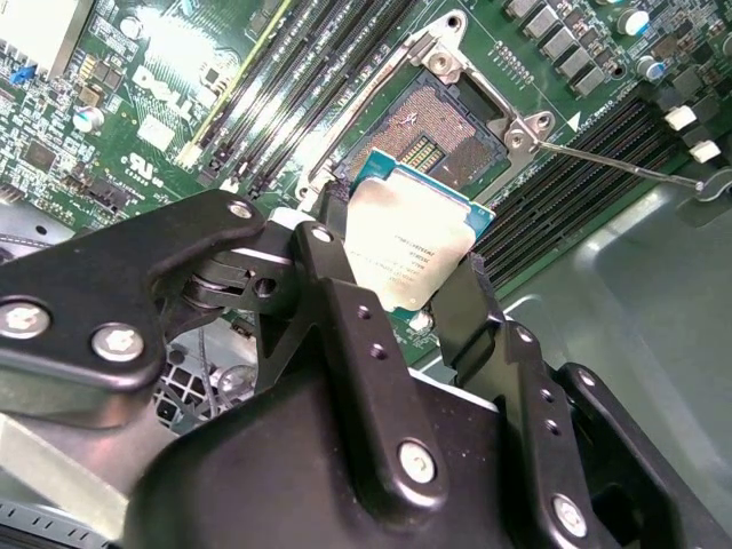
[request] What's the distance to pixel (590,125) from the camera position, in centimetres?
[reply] 19.2
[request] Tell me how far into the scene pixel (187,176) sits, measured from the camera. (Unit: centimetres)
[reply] 21.0
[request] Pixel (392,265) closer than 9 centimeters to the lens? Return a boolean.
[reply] False
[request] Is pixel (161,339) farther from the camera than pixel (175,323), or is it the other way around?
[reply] pixel (175,323)
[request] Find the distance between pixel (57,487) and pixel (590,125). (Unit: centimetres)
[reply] 21.1
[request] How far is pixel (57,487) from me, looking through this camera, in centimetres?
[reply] 6.1
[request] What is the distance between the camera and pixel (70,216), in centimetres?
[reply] 22.3
